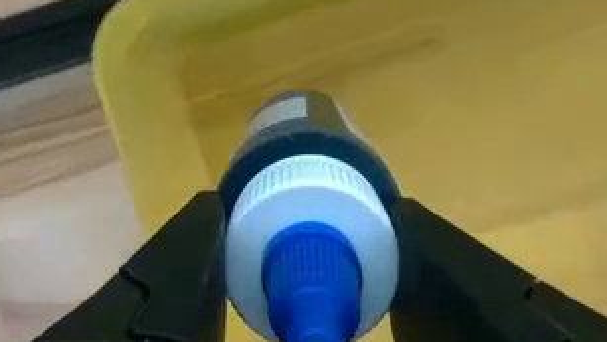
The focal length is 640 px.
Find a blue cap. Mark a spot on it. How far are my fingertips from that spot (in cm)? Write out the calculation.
Where the fingertips would meet: pixel (325, 232), depth ≈ 11.0 cm
Blue cap: pixel (311, 273), depth ≈ 8.3 cm
Ahead = object depth − fingertip depth = 8.3 − 11.0 = -2.7 cm
Right of the fingertips ≈ -0.4 cm
Down from the fingertips ≈ 0.1 cm
Straight-line distance = √(ahead² + right² + down²) = √((-2.7)² + (-0.4)² + 0.1²) = 2.7 cm
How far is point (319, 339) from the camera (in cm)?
7.7
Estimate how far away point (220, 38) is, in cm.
21.8
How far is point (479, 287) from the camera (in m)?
0.07
